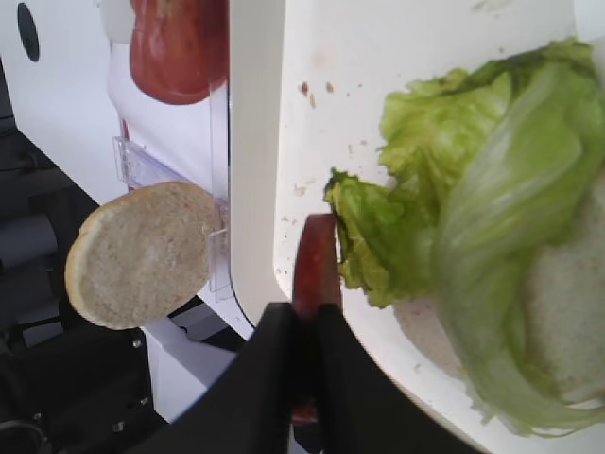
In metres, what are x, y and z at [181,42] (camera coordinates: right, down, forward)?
(-0.052, -0.071, 0.194)

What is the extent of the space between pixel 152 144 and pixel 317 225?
0.24 m

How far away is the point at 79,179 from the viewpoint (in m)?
0.49

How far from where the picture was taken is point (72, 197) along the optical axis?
2836 millimetres

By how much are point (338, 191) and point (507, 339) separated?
6.6 cm

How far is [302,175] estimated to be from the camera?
0.740 ft

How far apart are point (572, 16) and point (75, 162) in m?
0.48

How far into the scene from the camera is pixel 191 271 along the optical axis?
285mm

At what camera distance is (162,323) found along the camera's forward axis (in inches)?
15.69

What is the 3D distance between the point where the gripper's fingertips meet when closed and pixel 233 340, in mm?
308

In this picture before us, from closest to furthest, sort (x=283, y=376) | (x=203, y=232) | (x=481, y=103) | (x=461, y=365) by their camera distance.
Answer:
(x=283, y=376), (x=481, y=103), (x=461, y=365), (x=203, y=232)

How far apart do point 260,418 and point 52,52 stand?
47.6 centimetres

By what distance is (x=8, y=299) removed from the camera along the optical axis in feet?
9.69

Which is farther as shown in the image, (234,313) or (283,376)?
(234,313)

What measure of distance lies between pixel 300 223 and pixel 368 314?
0.06m

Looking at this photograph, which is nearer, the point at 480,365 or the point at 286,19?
the point at 480,365

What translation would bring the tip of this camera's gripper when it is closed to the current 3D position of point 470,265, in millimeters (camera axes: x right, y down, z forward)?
(46, -18, 8)

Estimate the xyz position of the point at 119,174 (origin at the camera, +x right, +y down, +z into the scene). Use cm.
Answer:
(-15.4, -3.2, 38.5)

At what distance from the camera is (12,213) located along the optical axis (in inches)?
118.88

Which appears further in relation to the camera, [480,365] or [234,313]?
[234,313]

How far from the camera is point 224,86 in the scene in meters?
0.21

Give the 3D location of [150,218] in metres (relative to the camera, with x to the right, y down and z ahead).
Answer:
(-0.084, 0.003, 0.252)

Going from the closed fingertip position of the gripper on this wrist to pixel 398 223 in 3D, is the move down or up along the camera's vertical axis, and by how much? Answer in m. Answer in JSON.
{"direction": "up", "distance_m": 0.030}

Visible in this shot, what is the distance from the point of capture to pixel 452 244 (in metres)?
0.13

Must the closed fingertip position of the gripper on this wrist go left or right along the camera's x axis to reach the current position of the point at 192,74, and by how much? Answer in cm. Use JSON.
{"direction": "left", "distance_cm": 4.9}

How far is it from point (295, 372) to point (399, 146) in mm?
81

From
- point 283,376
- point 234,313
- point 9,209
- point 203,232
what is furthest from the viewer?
point 9,209
